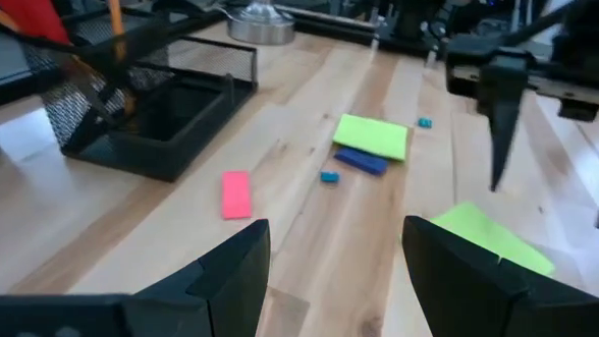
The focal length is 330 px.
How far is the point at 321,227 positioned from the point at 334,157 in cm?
9.5

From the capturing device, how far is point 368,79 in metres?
0.50

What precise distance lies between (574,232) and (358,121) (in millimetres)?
225

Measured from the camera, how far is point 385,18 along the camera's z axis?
684 mm

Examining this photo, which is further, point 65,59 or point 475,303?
point 65,59

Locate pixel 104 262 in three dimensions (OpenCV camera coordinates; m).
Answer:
(-0.121, 0.058, 0.205)

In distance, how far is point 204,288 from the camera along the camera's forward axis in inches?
2.42

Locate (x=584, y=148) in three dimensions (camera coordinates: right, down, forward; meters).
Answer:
(0.350, -0.025, 0.390)

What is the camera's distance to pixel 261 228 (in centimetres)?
9.5

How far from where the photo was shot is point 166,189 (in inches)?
10.36

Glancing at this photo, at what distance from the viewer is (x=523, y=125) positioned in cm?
42.6

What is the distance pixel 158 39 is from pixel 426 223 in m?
0.30

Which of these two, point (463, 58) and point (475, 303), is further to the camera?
point (463, 58)

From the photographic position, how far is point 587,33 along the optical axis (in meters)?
0.19

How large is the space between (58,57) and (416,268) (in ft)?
0.84

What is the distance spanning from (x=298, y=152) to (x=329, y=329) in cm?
17.8

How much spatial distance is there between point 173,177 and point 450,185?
24.5 centimetres

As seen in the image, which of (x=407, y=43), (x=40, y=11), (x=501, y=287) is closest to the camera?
(x=501, y=287)

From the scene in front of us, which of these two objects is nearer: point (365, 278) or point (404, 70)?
point (365, 278)

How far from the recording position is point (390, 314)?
7.63 inches

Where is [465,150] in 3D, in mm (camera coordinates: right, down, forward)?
(184, -20, 360)

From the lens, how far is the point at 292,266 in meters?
0.22

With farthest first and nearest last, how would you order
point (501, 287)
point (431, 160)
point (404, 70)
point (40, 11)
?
point (404, 70)
point (431, 160)
point (40, 11)
point (501, 287)
